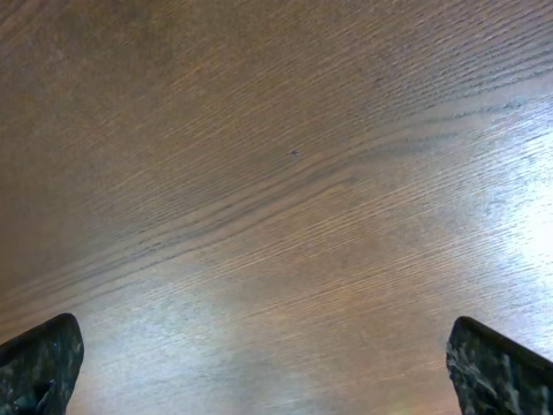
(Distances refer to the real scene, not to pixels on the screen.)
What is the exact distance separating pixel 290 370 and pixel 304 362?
16mm

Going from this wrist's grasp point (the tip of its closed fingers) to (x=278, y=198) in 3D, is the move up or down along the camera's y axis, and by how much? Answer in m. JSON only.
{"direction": "up", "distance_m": 0.040}

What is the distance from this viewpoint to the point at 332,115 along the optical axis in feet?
0.723

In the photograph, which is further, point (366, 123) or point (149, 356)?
point (149, 356)

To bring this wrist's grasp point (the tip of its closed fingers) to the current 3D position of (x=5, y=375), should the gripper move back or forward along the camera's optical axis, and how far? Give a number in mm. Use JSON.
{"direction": "back", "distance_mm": 29}

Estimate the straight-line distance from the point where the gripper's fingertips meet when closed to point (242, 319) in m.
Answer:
0.218

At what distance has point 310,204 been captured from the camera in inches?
9.81

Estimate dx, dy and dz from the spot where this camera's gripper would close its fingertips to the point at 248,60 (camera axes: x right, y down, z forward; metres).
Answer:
(-0.013, -0.117, 0.115)

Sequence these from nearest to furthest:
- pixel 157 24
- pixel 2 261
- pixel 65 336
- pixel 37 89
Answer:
pixel 65 336 → pixel 157 24 → pixel 37 89 → pixel 2 261

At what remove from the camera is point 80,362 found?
0.310 ft

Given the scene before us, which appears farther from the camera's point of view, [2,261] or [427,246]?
[2,261]

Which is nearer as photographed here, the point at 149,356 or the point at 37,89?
the point at 37,89

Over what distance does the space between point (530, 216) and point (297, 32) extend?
18.2 cm

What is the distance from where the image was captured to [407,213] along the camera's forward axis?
0.806 feet

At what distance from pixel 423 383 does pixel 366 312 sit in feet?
0.303

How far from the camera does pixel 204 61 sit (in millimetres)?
213

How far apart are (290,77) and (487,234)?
0.162 meters

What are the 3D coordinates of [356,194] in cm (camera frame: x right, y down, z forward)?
(5.1, -0.9, 24.3)

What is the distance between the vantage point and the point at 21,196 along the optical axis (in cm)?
26.7

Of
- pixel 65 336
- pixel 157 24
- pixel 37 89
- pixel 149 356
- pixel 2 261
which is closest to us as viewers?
pixel 65 336

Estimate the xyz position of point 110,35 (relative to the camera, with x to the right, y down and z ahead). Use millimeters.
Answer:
(-96, -99, 210)

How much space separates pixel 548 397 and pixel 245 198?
201 millimetres

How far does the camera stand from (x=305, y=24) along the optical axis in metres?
0.199

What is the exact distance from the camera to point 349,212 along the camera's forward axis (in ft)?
0.818

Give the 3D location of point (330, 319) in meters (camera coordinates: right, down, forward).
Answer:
(0.042, 0.088, 0.295)

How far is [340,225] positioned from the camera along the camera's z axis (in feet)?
0.834

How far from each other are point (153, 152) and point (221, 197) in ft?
0.174
